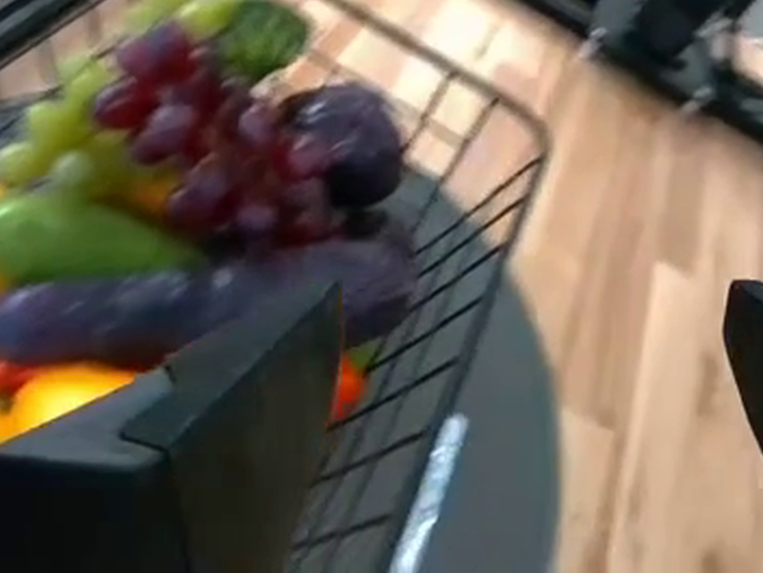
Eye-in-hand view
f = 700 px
Tell me the gap between the fingertips and the eggplant at (x=339, y=111).
221 millimeters from the fingertips.

